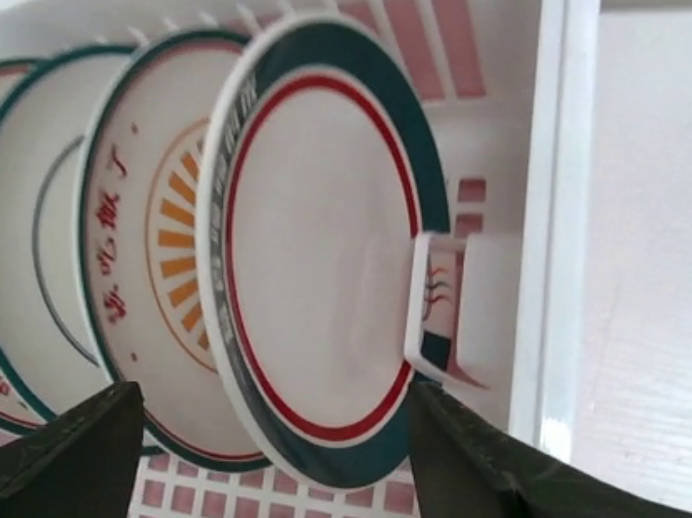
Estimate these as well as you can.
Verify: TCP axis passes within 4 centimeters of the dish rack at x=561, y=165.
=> No.
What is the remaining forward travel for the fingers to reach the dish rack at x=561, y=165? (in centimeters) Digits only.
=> 7.2
